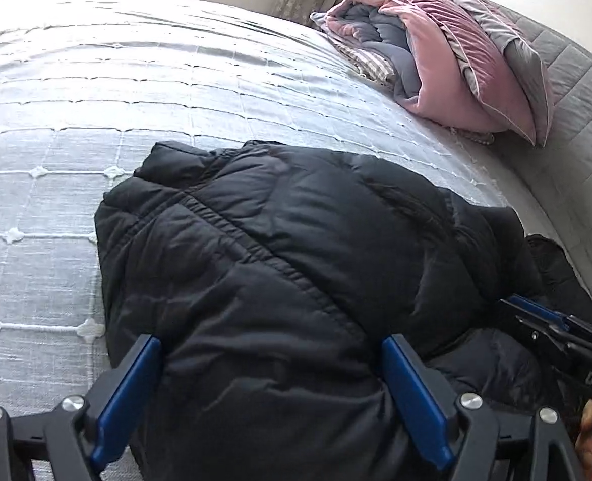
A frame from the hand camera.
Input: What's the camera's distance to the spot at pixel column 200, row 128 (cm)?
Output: 29.6 centimeters
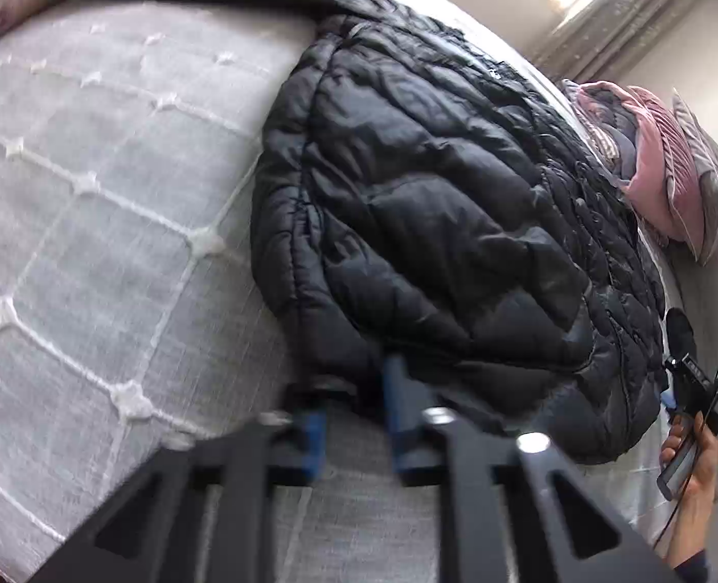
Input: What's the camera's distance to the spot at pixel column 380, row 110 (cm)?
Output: 14.8 centimeters
